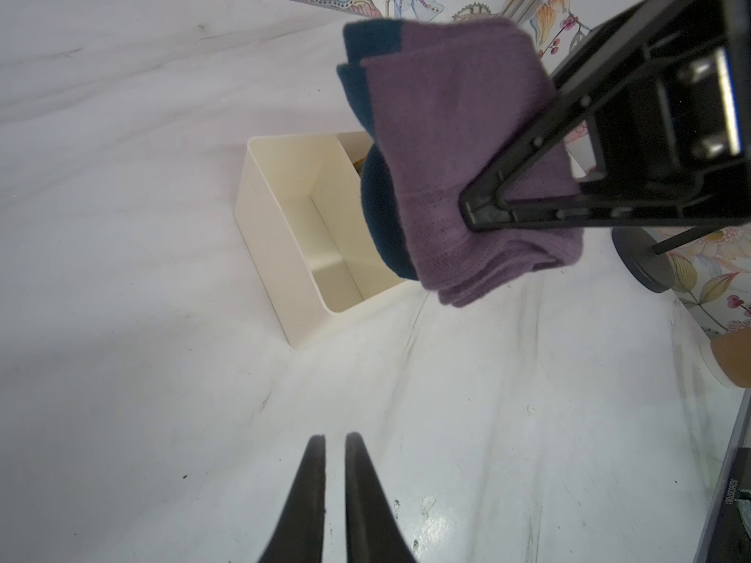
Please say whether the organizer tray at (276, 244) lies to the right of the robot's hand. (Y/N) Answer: N
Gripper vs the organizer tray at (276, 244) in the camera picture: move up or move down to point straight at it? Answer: Up
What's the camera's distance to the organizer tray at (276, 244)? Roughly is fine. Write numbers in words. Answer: Eight inches
